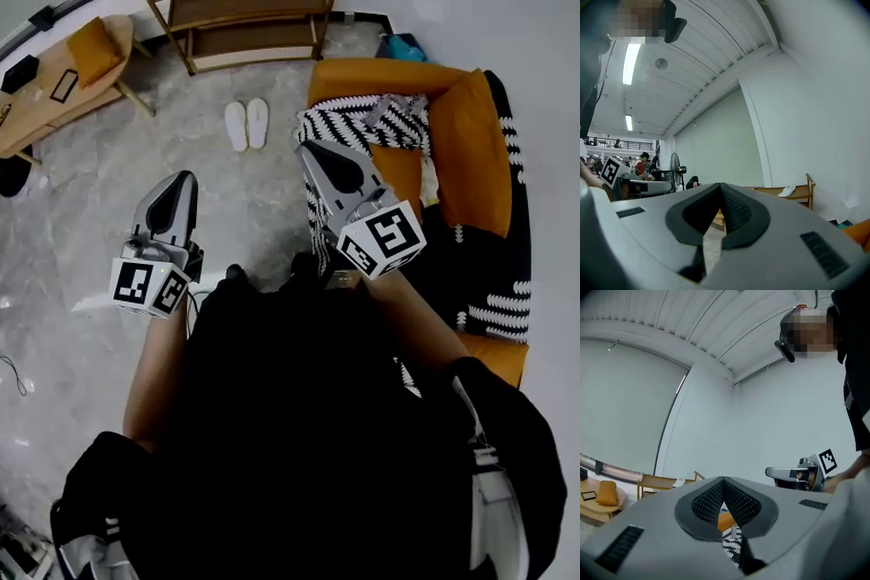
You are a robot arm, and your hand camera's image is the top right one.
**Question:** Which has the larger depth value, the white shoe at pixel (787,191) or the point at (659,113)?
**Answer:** The point at (659,113).

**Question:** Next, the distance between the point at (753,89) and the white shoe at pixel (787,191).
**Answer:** About 1.42 m.

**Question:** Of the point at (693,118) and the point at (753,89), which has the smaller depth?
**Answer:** The point at (753,89).

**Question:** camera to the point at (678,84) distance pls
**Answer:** About 1.52 m.

